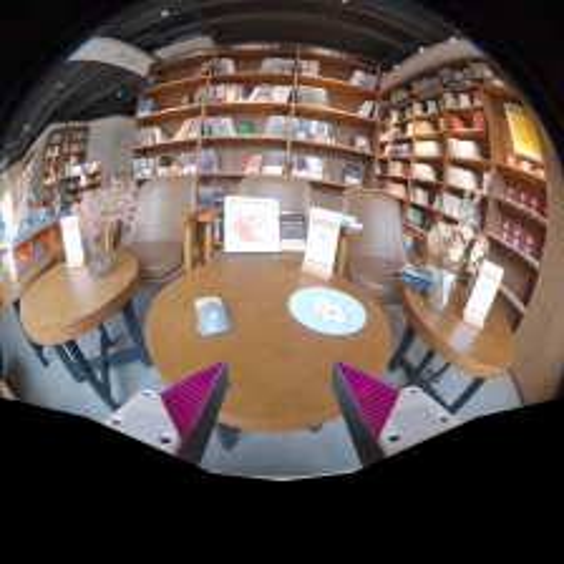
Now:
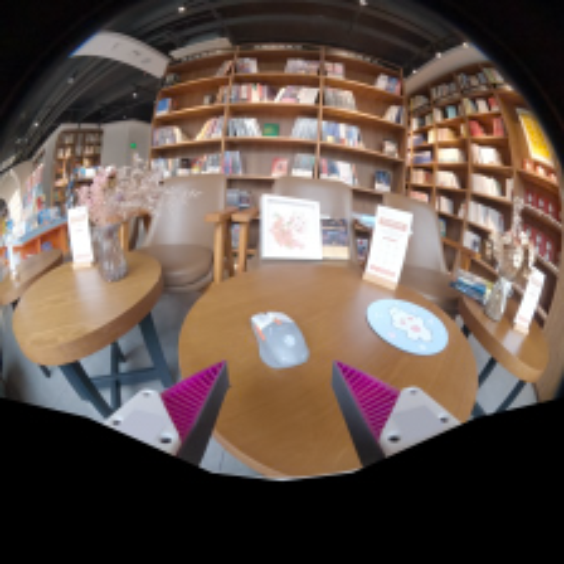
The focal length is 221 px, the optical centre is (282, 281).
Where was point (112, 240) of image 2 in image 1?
[99, 245]
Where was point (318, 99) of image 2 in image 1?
[291, 97]
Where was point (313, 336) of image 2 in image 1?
[239, 315]
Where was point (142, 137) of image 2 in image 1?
[126, 131]
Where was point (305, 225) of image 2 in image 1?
[265, 221]
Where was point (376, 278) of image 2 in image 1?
[311, 269]
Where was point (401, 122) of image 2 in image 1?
[374, 116]
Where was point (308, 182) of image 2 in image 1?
[272, 180]
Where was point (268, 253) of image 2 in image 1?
[230, 247]
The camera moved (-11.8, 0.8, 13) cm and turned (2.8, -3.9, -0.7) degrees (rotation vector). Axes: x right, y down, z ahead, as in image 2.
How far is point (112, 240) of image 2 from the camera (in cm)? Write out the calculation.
Match in image 1: (99, 245)
Lens distortion: too large to triangulate
Depth by eye ~ 42.8 cm
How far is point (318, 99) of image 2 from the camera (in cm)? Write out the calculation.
Match in image 1: (291, 97)
Lens distortion: too large to triangulate
Depth by eye ~ 153.4 cm
